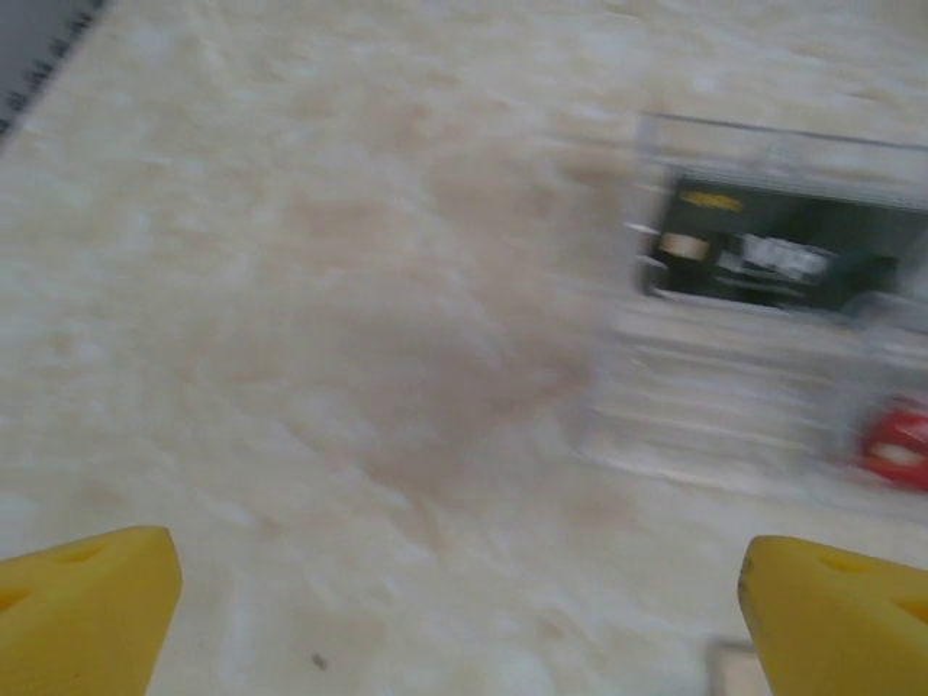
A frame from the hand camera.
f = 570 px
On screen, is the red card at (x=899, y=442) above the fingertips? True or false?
true
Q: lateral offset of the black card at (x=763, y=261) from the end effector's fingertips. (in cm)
10.9 centimetres to the right
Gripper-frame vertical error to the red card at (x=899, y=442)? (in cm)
4.8 centimetres down
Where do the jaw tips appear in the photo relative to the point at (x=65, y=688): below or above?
above
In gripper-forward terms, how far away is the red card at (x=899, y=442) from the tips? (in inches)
about 4.0 inches
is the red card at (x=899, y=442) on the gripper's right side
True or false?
true
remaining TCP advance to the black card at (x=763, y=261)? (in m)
about 0.129 metres
